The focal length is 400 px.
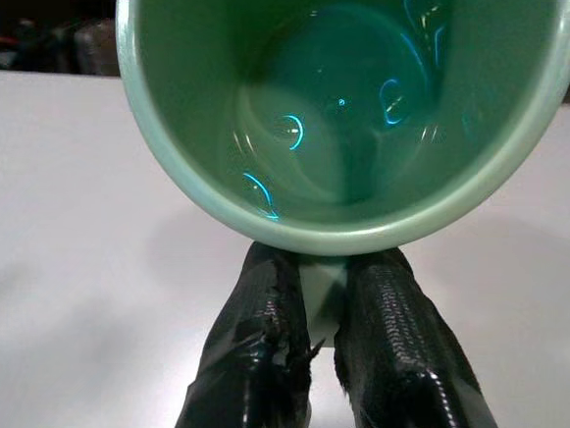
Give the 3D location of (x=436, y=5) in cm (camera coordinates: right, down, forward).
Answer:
(4.3, -6.0, 11.3)

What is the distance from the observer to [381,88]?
129mm

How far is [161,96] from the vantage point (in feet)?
0.261

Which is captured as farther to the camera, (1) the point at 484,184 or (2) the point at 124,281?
(2) the point at 124,281

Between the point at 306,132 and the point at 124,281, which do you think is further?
the point at 124,281

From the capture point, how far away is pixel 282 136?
0.135 m

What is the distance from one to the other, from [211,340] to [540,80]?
0.069 metres

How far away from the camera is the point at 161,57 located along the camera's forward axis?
8.2 cm

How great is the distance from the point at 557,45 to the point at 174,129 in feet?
0.227

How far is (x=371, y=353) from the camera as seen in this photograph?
6.3 centimetres

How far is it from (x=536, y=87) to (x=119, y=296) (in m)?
0.269

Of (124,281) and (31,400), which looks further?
(124,281)

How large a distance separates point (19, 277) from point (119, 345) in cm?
10.5

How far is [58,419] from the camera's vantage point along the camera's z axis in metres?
0.210

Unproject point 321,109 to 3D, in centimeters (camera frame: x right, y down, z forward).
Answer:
(1.2, -3.5, 13.4)

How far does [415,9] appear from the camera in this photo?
11.7 centimetres

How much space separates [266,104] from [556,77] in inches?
3.47

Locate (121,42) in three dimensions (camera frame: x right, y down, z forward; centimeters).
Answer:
(-3.0, -3.2, 7.4)

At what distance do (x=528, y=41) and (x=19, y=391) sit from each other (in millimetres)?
278

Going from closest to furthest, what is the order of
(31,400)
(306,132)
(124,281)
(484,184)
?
(484,184)
(306,132)
(31,400)
(124,281)

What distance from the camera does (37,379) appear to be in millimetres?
228

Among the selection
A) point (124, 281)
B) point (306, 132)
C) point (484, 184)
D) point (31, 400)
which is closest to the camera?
point (484, 184)

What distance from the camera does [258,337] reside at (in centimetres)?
6.1
